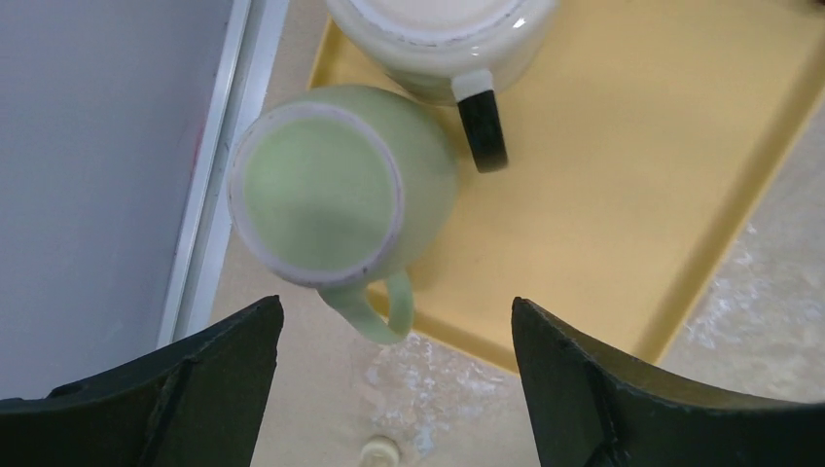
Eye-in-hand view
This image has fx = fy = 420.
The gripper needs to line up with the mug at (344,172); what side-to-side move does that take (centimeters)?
Left 1.4 cm
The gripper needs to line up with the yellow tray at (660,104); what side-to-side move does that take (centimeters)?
Right 12.4 cm
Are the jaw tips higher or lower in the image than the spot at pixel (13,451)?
Higher
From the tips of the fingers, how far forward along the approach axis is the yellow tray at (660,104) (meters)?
0.098 m
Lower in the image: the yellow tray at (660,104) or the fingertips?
The fingertips
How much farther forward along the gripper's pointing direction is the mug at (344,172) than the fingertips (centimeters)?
1.6 cm
